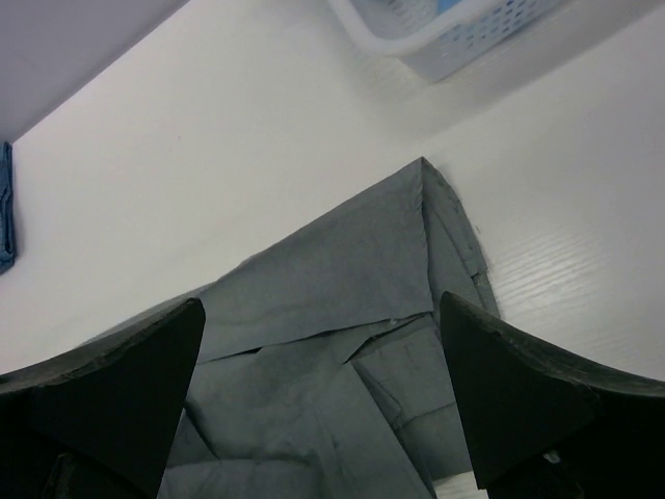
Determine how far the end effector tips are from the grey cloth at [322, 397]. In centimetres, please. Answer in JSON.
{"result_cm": 21.1}
